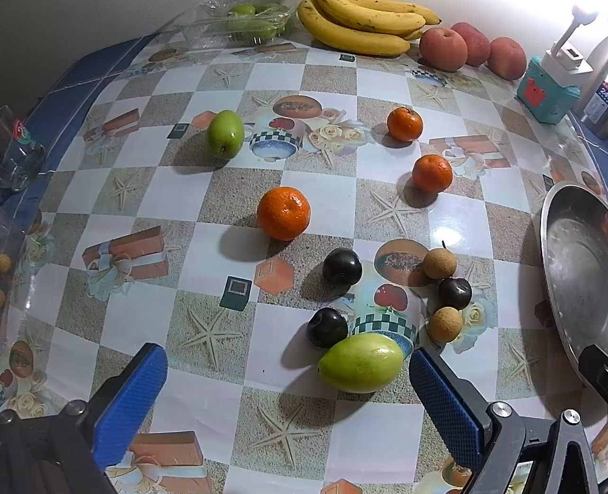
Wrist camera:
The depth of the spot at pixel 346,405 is 18.0 cm.
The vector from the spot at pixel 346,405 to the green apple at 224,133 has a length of 24.4 cm.
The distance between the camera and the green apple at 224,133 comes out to 24.2 cm.
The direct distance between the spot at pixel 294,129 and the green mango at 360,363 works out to 22.9 cm.
